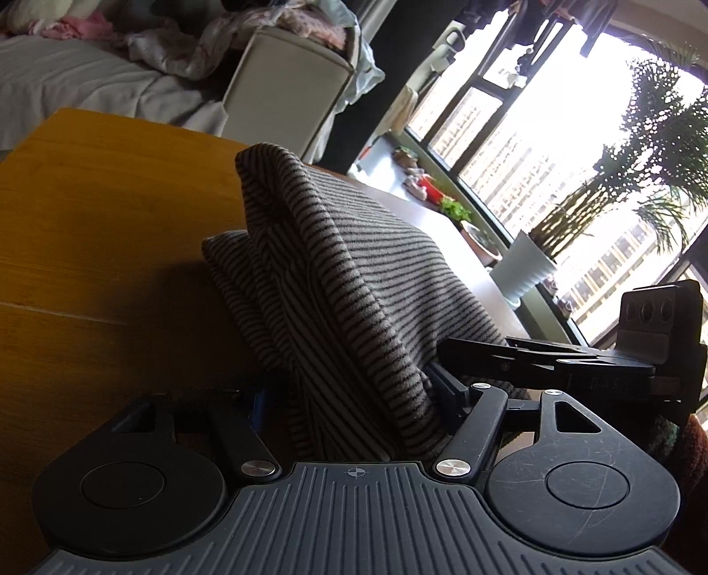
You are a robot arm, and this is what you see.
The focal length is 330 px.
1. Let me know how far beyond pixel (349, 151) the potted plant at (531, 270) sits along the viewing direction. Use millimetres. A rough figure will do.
approximately 323mm
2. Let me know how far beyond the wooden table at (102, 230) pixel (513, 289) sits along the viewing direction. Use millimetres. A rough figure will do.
approximately 1592mm
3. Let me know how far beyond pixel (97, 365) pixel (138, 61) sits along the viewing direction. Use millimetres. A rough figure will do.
approximately 425mm
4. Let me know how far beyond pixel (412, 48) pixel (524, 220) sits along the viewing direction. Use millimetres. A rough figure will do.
approximately 1260mm
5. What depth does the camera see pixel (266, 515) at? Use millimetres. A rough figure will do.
approximately 47mm
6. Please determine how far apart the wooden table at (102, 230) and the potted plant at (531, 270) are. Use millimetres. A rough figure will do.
approximately 1869mm
